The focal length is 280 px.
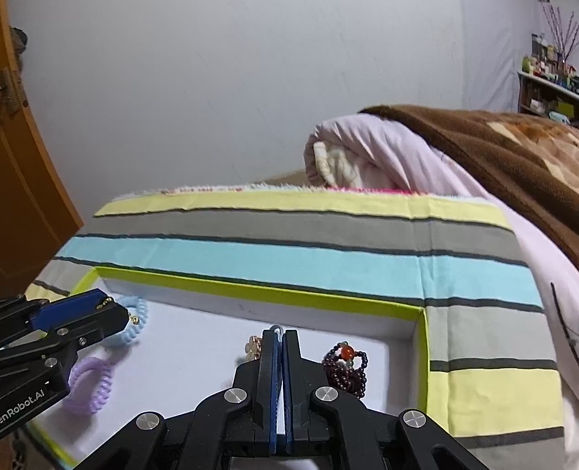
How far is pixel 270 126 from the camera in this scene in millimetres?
1192

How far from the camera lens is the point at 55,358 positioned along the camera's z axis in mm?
89

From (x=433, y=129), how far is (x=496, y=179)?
0.491ft

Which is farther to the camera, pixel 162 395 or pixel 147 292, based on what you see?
pixel 147 292

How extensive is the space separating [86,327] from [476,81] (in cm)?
199.9

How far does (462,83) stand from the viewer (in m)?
1.256

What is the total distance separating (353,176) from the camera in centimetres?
51.5

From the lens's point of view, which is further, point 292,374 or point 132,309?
point 132,309

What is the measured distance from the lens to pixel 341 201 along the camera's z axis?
0.303 meters

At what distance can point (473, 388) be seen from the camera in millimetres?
125

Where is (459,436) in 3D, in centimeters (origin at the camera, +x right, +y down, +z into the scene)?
(9.8, 10.8, 10.5)

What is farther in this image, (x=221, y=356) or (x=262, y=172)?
(x=262, y=172)

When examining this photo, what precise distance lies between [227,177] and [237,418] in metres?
1.283

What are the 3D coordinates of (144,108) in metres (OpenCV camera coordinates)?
(-0.593, -0.549, 0.984)

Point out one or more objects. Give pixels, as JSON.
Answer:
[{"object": "dark garnet bead bracelet", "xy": [346, 368]}]

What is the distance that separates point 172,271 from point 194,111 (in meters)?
1.025

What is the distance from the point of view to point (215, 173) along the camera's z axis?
1.248 m

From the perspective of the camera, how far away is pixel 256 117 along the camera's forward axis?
1.150m
